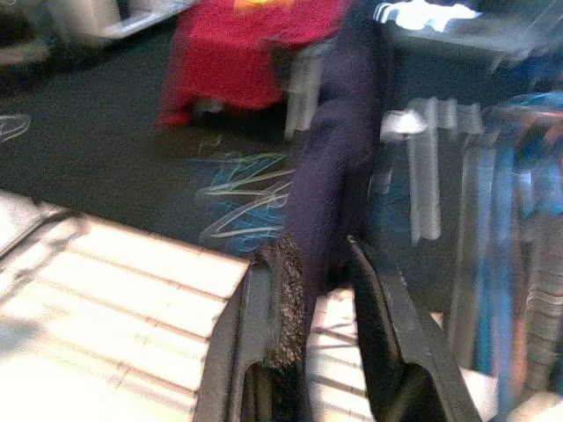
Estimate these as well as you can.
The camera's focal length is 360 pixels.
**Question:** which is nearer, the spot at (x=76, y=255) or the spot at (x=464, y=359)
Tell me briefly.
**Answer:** The spot at (x=464, y=359) is nearer the lens.

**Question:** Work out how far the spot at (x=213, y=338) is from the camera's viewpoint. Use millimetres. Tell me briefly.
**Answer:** 77mm.

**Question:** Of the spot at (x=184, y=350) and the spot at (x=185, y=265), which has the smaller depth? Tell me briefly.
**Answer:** The spot at (x=184, y=350), I think.

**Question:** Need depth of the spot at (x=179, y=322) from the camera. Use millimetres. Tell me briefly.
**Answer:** Roughly 883mm.

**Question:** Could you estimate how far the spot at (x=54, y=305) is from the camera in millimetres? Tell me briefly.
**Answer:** The camera is 895mm from the spot at (x=54, y=305).

